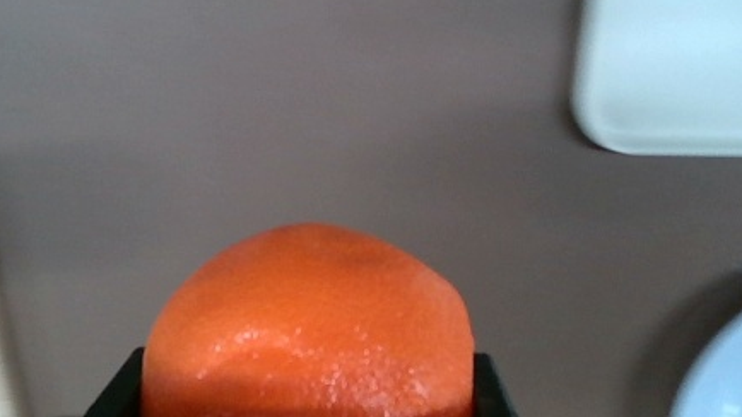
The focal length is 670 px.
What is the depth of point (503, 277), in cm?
41.5
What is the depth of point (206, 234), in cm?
39.4
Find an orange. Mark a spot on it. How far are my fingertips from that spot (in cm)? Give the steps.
Where the fingertips would meet: pixel (312, 401), depth ≈ 16.4 cm
Orange: pixel (308, 361), depth ≈ 12.2 cm
Ahead = object depth - fingertip depth = 12.2 - 16.4 = -4.2 cm
Right of the fingertips ≈ 0.2 cm
Down from the fingertips ≈ -2.3 cm
Total distance = sqrt(ahead^2 + right^2 + down^2) = sqrt((-4.2)^2 + 0.2^2 + (-2.3)^2) = 4.8 cm
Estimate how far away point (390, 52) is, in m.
0.371
